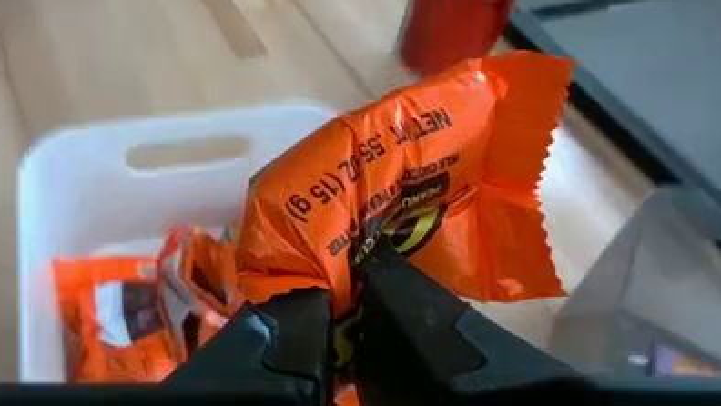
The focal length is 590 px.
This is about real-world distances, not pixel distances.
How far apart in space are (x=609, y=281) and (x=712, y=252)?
7.6 cm

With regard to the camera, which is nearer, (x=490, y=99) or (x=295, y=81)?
(x=490, y=99)

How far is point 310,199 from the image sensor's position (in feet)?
0.294

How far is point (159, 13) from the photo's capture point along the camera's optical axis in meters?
0.405

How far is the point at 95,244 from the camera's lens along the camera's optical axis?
0.273 metres

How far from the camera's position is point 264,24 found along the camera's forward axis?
1.382 ft

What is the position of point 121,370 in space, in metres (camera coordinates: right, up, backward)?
(-0.094, -0.066, -0.228)

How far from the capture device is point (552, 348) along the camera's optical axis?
0.313 metres

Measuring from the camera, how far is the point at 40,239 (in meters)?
0.218

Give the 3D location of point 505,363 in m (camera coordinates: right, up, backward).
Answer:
(0.015, -0.017, -0.066)

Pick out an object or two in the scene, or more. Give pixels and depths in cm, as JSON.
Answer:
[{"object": "orange candy packet", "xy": [412, 193], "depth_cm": 10.3}]

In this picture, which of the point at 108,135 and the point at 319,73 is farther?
the point at 319,73

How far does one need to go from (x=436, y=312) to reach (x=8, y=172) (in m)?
0.300

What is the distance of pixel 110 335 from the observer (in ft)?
0.775

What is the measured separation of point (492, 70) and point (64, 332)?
0.671ft

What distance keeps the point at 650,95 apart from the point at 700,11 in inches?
26.55

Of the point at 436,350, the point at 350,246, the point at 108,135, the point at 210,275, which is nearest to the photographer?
the point at 436,350

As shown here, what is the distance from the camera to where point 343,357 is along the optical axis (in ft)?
0.308
